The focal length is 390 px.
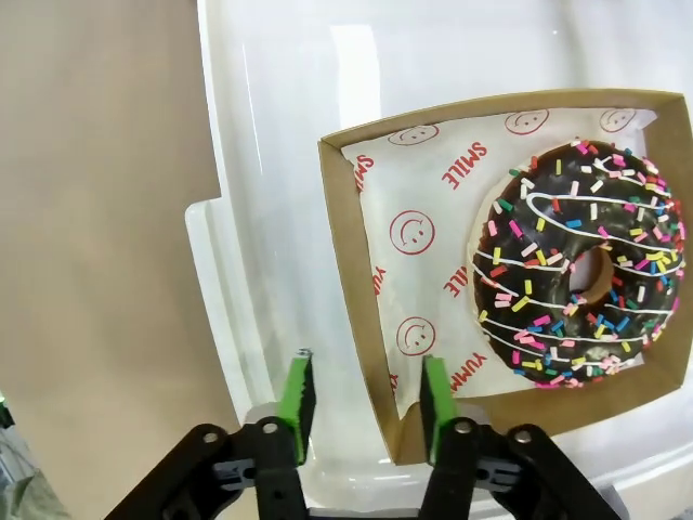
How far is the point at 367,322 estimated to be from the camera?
15.4cm

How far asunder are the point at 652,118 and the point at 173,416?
289mm

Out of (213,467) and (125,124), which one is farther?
(125,124)

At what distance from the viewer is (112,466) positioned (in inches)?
9.04

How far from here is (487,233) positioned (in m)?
0.124

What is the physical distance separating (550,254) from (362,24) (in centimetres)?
11.1

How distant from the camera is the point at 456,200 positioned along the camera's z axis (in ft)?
0.491

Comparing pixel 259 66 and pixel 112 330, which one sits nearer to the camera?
pixel 259 66

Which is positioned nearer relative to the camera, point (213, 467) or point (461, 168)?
point (213, 467)

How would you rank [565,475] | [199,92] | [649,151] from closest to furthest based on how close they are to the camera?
[565,475], [649,151], [199,92]

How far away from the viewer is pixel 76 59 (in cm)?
15.6

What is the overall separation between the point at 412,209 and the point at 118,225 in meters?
0.145

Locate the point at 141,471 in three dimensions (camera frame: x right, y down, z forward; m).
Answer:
(-0.147, 0.144, 0.226)

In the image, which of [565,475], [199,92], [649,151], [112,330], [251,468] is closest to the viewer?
[565,475]

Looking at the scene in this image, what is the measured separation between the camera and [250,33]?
0.137 meters

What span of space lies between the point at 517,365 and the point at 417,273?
0.055 m

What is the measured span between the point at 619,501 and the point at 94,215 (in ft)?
1.040

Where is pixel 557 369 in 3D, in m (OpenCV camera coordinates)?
(0.078, 0.037, 0.128)

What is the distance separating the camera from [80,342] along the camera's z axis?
201 mm

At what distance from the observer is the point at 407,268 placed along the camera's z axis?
159 millimetres

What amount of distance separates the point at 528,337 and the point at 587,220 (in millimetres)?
45

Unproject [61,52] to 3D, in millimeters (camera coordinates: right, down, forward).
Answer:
(-163, -123, 155)

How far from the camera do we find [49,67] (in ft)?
0.516
